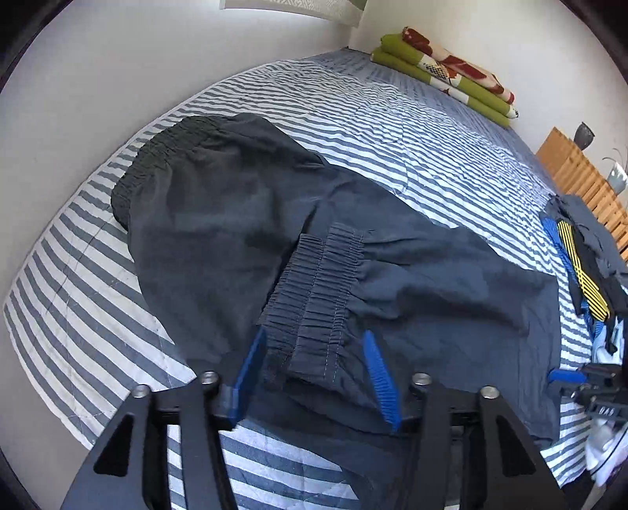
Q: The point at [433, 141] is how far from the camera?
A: 15.3 inches.
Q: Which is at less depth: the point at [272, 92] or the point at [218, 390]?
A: The point at [218, 390].
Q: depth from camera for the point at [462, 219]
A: 10.7 inches.
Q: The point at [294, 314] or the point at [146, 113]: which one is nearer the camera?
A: The point at [294, 314].
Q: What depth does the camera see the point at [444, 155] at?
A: 14.3 inches.
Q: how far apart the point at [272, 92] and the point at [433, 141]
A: 13.0 inches.
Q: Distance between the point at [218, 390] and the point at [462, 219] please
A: 12.6 inches.
